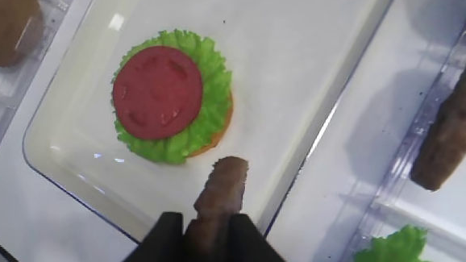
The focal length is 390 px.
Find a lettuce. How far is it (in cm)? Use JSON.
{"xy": [172, 149], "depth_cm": 33.0}
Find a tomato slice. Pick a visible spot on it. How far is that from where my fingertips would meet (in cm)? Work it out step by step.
Where the fingertips would meet: pixel (208, 233), depth ≈ 12.2 cm
Tomato slice: pixel (158, 85), depth ≈ 33.4 cm
Ahead = object depth - fingertip depth = 33.4 - 12.2 = 21.2 cm
Right of the fingertips ≈ -4.4 cm
Down from the fingertips ≈ -8.3 cm
Straight-line distance = sqrt(ahead^2 + right^2 + down^2) = sqrt(21.2^2 + (-4.4)^2 + (-8.3)^2) = 23.2 cm
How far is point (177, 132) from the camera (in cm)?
32.5
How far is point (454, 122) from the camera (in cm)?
19.7
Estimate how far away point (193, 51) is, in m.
0.333
